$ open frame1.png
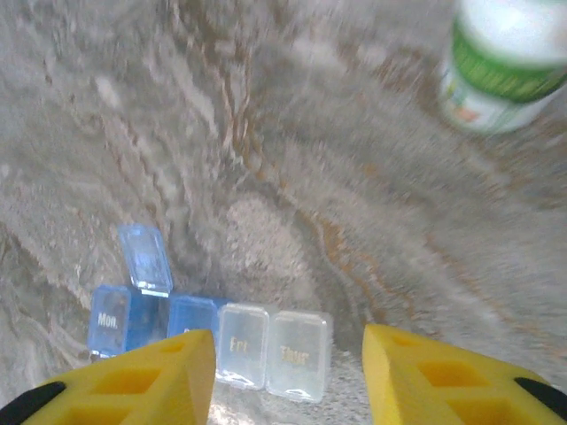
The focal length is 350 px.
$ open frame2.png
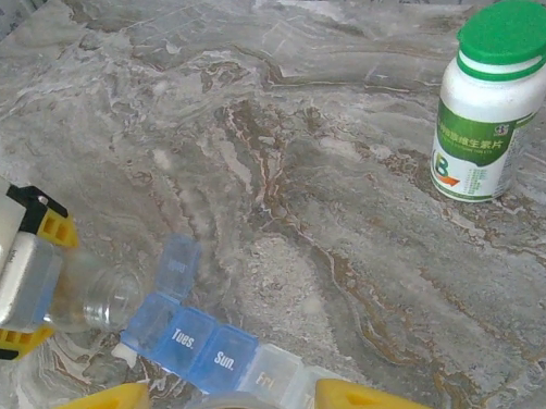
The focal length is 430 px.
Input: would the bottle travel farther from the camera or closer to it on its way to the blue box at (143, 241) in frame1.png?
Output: farther
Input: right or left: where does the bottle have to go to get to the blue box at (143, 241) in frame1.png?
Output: left
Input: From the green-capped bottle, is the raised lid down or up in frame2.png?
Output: down
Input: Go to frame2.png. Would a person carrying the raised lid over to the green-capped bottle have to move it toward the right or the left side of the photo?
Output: right
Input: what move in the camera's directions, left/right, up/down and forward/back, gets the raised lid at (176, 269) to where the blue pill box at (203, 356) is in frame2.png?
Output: 2.3 cm right, 4.7 cm down, 6.0 cm back
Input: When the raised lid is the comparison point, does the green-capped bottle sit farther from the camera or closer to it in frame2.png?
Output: closer
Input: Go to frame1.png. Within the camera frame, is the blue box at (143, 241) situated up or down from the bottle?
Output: down
